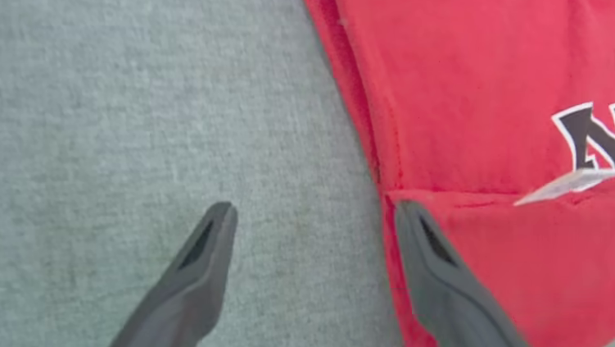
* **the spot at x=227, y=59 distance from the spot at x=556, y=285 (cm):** 15.7
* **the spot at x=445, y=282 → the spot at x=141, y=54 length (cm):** 11.4
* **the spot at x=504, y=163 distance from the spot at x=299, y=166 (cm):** 9.6
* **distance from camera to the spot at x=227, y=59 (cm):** 14.3
